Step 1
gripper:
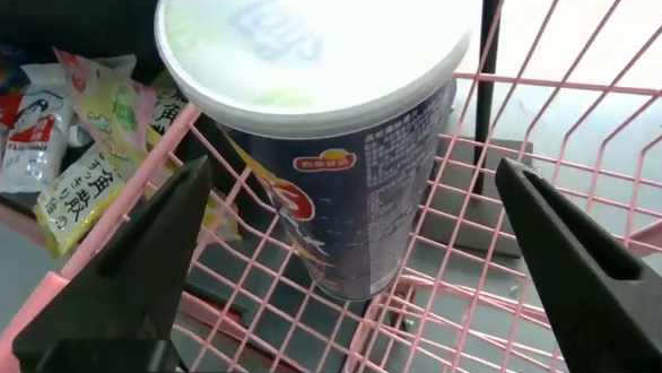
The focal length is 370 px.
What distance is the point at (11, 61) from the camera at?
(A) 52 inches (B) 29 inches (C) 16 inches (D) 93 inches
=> B
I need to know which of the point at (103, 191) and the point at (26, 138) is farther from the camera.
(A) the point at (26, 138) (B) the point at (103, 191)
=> A
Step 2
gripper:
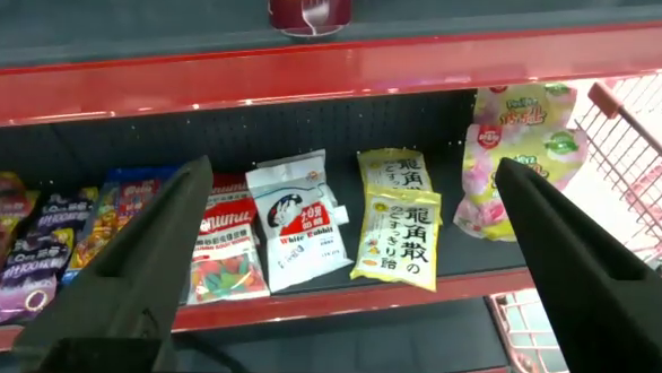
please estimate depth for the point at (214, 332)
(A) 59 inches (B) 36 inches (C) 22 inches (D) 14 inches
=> B
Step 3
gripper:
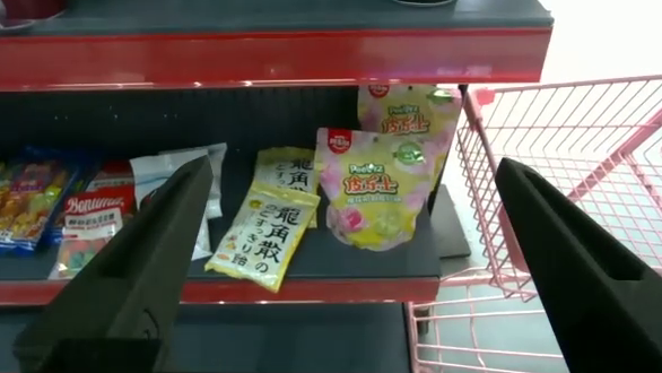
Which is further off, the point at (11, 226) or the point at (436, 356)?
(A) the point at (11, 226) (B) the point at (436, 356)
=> B
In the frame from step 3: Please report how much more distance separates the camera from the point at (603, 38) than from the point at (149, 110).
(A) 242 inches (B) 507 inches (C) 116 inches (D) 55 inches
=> D
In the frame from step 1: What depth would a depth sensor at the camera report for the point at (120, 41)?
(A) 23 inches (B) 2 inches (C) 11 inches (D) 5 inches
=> A
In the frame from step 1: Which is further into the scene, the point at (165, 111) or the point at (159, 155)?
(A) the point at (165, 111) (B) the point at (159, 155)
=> A
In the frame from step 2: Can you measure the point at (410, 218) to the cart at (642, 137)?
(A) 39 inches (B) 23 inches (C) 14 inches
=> C
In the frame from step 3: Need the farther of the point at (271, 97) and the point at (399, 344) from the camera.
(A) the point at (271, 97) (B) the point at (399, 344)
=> B
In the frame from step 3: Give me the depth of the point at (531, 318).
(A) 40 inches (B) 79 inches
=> A
